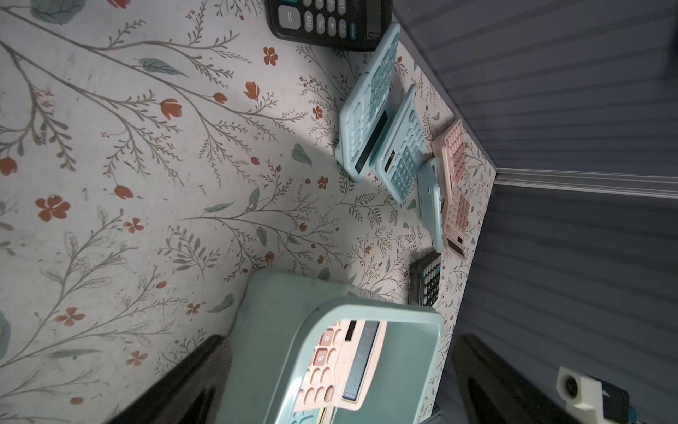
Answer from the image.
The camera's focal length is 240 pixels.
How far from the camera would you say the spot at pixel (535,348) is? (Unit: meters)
0.62 m

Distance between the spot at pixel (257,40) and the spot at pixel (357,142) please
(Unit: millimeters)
141 mm

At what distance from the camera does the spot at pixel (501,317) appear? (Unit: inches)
27 in

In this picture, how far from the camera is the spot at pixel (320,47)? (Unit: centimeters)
28 cm

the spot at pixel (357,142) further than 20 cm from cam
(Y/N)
Y

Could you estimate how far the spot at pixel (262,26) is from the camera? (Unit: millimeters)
235 mm

